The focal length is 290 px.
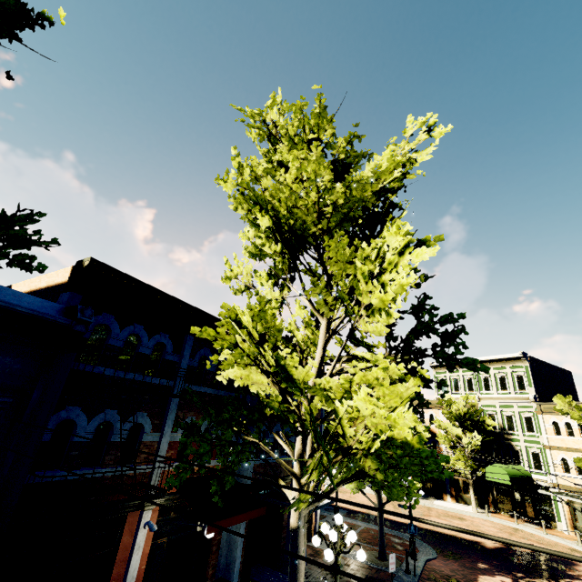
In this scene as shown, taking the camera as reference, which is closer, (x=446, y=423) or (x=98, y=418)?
(x=98, y=418)

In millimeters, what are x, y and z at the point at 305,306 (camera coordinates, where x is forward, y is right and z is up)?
(10203, 494, -558)

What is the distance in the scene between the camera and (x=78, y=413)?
750 centimetres

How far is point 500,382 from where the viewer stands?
3039 centimetres

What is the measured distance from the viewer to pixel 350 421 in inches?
269

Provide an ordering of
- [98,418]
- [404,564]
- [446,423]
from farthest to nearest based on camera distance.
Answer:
[446,423] → [404,564] → [98,418]

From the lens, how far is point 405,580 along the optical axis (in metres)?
12.9

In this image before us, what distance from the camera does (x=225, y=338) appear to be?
7.41 metres

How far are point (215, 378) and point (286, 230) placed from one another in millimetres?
7021

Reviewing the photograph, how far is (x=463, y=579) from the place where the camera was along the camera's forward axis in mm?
13859

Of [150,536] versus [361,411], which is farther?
[150,536]

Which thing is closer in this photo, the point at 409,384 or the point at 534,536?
the point at 409,384

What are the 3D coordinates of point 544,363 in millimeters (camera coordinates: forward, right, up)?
(30484, 26531, -7573)

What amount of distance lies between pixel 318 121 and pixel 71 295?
28.1 ft

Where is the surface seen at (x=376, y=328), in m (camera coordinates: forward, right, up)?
(6.37, 1.88, -0.83)

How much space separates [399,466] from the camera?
6.72 metres

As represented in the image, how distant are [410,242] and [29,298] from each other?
26.9 ft

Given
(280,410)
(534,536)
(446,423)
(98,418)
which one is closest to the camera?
(280,410)

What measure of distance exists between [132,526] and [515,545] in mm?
10216

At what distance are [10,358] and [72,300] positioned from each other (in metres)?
2.14

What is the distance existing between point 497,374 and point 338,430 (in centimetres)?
3194

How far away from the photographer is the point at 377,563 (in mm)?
14211

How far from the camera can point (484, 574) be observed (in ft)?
48.2
